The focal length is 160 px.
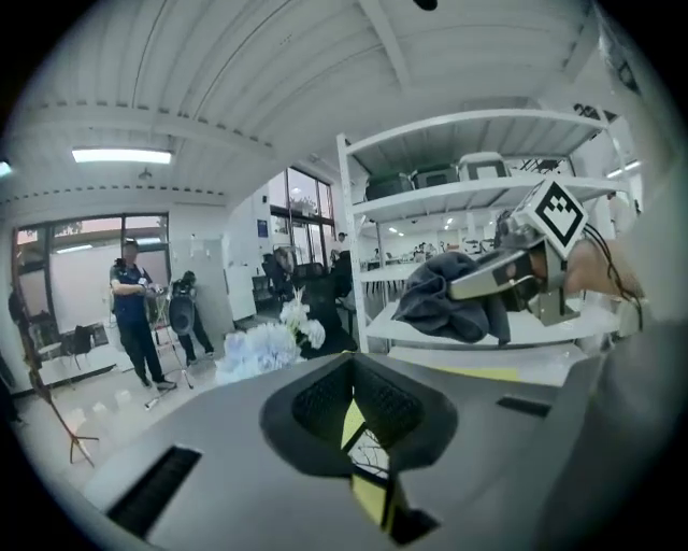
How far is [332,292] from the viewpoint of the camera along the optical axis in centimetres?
171.5

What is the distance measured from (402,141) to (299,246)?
4794 mm

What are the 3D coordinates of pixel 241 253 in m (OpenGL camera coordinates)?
(-2.346, 0.483, -3.234)

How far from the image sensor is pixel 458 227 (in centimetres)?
553.4

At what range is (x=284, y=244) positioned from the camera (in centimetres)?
468.2

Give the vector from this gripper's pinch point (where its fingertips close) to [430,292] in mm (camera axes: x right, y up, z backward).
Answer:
(102, 31, -89)

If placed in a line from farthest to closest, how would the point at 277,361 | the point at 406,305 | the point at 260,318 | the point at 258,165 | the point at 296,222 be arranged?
the point at 296,222, the point at 260,318, the point at 258,165, the point at 406,305, the point at 277,361

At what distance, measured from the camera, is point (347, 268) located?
293.5 centimetres

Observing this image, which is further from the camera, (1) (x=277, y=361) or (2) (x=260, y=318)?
(2) (x=260, y=318)

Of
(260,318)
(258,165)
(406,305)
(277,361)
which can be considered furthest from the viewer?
(260,318)

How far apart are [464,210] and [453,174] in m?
0.478

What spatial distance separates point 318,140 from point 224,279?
283.7cm

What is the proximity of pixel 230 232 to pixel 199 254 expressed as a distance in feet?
3.340

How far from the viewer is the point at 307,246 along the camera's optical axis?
5.618 metres

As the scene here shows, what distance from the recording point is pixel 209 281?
240.7 cm

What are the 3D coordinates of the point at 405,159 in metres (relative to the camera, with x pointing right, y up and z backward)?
(0.476, 0.934, -1.112)

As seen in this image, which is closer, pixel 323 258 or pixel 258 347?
pixel 258 347

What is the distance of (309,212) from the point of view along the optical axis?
18.896ft

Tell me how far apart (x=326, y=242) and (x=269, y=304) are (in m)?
3.651

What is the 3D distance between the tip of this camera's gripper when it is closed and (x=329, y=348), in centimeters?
136.8

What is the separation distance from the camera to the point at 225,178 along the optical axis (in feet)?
7.598

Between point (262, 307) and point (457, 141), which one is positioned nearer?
point (457, 141)

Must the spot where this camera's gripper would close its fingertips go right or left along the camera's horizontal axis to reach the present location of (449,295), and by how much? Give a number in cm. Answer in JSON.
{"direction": "right", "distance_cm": 12.4}

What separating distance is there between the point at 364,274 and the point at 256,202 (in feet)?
13.351

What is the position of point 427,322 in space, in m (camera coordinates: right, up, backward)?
(0.113, -0.066, -0.210)

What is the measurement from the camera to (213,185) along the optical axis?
240.9 cm

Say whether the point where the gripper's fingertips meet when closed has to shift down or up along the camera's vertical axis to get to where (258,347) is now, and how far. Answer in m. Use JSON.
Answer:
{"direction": "down", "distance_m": 0.034}
